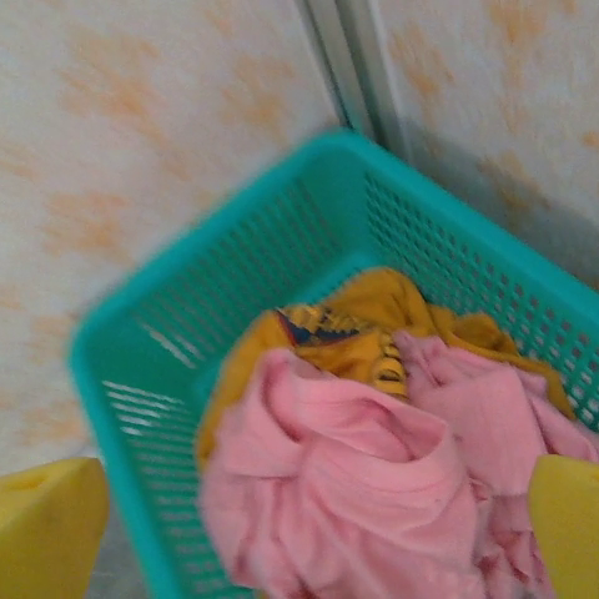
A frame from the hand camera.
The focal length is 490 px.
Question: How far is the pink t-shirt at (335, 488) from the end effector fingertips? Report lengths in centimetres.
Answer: 16.7

